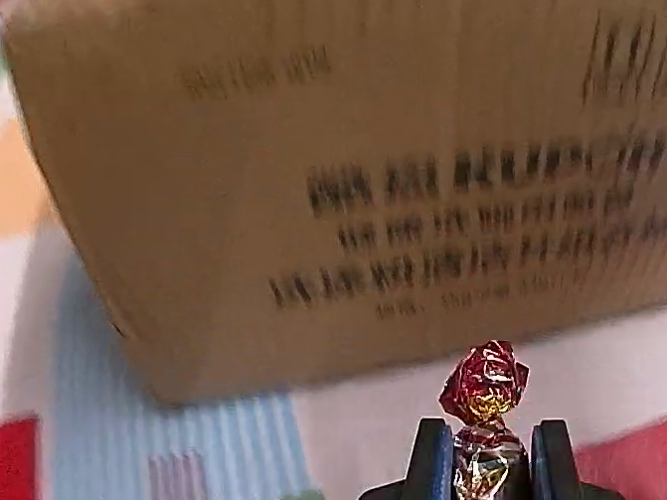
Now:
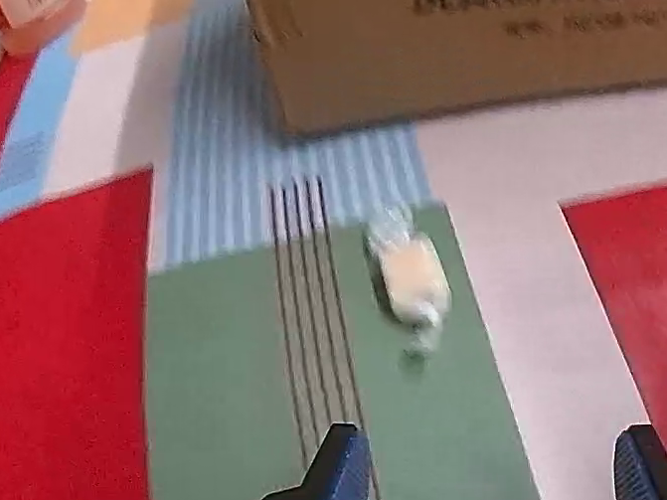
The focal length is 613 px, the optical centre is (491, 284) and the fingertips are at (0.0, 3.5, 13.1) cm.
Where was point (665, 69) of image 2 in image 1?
[558, 318]
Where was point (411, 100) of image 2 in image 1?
[286, 374]
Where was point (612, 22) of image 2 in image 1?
[496, 293]
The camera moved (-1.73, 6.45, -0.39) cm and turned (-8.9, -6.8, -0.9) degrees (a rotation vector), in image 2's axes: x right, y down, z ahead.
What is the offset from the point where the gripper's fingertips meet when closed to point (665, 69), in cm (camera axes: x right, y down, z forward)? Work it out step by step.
In image 1: (558, 318)
Lens distortion: too large to triangulate
Depth by eye ≈ 22.5 cm
Right of the camera ≈ 6.9 cm
Down from the camera ≈ -8.5 cm
From the fingertips = (right, down, depth) - fingertips = (6.9, -8.5, 22.5) - (0.0, 3.5, 13.1) = (6.9, -12.0, 9.4) cm
If I closed now, would that point be between the fingertips? no
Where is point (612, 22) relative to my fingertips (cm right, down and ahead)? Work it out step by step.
In image 1: (496, 293)
Lens distortion: too large to triangulate
Depth by eye ≈ 20.0 cm
Right of the camera ≈ 4.3 cm
Down from the camera ≈ -9.3 cm
From the fingertips = (right, down, depth) - fingertips = (4.3, -9.3, 20.0) - (0.0, 3.5, 13.1) = (4.3, -12.8, 6.9) cm
If I closed now, would that point be between the fingertips? no
